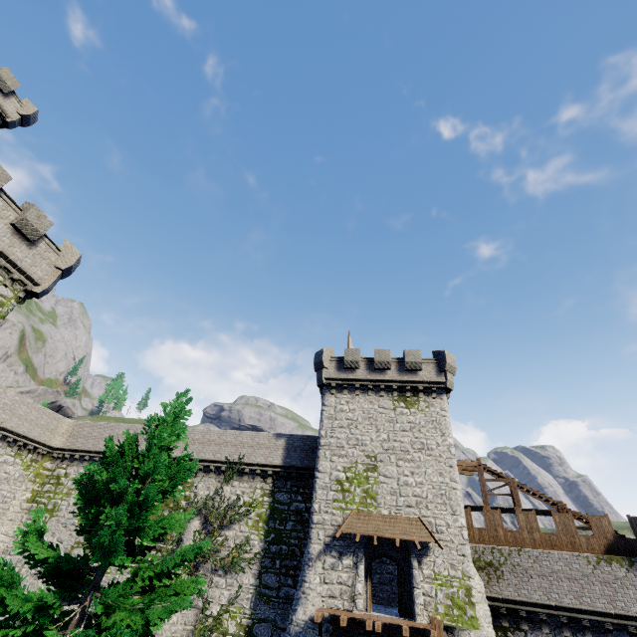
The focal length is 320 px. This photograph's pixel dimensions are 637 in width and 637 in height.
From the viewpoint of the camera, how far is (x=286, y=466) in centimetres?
2567

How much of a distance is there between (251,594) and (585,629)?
19.6m

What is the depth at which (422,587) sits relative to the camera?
18.3 m

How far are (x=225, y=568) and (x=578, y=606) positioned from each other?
2159cm

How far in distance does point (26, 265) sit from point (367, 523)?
26.2 m

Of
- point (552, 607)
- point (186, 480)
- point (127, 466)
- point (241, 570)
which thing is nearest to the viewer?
point (127, 466)

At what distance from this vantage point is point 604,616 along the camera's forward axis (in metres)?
17.2

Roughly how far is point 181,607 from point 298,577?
19.7 metres

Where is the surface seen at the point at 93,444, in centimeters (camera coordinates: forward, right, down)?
(2891, -2046, 1143)

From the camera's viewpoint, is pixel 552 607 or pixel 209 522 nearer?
pixel 552 607

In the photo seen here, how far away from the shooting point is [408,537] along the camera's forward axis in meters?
19.2

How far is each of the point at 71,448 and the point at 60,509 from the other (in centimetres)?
486

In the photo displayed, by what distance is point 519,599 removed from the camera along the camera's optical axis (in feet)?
61.2

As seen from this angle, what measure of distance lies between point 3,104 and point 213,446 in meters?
34.4

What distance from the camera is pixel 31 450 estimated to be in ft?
90.7

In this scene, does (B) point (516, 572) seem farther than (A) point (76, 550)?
No

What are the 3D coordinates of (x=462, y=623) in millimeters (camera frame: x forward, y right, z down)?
(17203, 7768, 16477)

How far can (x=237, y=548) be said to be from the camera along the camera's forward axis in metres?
22.7

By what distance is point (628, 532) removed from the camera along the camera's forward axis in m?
77.2

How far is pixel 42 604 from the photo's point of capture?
6012 mm

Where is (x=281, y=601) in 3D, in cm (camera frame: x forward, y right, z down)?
(2097, -246, 1864)

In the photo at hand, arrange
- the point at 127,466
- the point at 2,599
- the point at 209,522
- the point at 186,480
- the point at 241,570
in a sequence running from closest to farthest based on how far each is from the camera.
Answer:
the point at 2,599 < the point at 127,466 < the point at 186,480 < the point at 241,570 < the point at 209,522

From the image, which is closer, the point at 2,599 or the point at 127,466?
the point at 2,599
